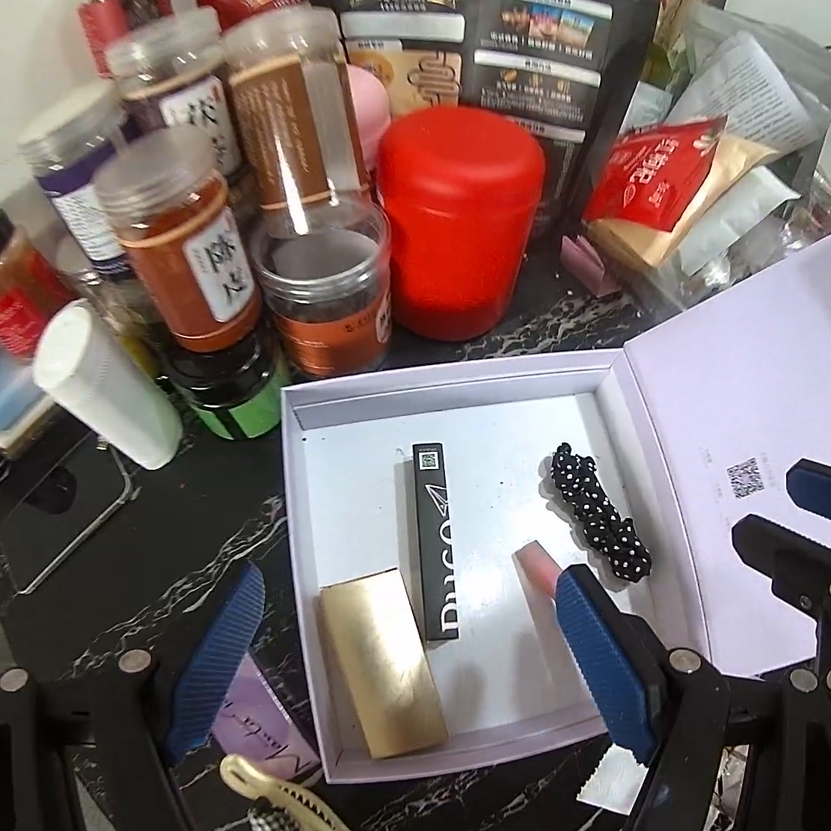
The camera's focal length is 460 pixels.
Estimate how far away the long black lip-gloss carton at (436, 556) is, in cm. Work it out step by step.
True size ~ 11.5 cm
Edge pixels: (428, 444), (442, 639)
Size in pixels = sqrt((442 - 428)**2 + (639 - 444)**2) = 196 px
Depth = focal length * true size / size in pixels = 460 * 11.5 / 196 = 27.0 cm
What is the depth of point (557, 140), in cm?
26.1
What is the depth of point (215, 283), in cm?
20.3
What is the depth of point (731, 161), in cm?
24.6
